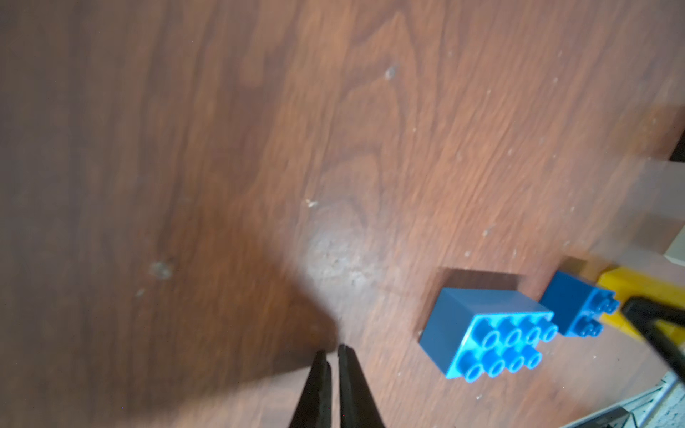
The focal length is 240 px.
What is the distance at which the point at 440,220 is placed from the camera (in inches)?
3.83

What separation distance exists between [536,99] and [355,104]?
3.10 inches

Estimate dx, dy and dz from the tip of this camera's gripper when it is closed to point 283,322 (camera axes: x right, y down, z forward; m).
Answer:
(-0.020, -0.015, -0.010)

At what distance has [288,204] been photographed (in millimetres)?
72

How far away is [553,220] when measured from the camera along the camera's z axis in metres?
0.128

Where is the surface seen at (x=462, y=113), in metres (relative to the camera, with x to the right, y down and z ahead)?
(0.043, -0.034, 0.084)

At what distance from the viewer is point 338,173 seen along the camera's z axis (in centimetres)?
7.4

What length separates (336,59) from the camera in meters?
0.064

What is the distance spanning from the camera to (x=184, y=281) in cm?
6.8

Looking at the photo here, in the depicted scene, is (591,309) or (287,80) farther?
(591,309)

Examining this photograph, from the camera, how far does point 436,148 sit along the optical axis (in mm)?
85

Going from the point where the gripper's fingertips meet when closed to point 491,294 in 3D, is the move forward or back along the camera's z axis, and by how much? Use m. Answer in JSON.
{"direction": "forward", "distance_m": 0.027}

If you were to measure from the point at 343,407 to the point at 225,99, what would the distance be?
0.079 m

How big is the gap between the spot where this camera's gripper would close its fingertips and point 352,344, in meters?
0.010

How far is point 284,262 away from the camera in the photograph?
78 millimetres

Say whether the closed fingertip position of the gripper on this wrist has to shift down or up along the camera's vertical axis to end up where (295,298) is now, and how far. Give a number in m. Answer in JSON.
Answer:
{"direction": "up", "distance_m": 0.024}

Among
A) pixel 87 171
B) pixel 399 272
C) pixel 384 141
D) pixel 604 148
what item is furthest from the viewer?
pixel 604 148

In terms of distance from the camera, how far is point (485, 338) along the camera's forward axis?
0.320 feet

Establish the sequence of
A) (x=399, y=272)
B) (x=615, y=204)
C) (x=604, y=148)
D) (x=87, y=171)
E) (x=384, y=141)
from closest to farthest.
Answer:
(x=87, y=171) < (x=384, y=141) < (x=399, y=272) < (x=604, y=148) < (x=615, y=204)

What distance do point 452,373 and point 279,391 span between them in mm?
75

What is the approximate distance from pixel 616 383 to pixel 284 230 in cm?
48.5

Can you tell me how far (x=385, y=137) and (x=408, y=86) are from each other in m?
0.015

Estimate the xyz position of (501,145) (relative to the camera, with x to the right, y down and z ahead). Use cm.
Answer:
(6.5, -2.7, 9.6)

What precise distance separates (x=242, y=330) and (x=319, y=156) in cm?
5.9

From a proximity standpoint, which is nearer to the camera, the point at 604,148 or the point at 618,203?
the point at 604,148

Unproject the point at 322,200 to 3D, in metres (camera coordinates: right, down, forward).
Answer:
(-0.005, -0.005, 0.075)

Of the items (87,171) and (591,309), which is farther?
(591,309)
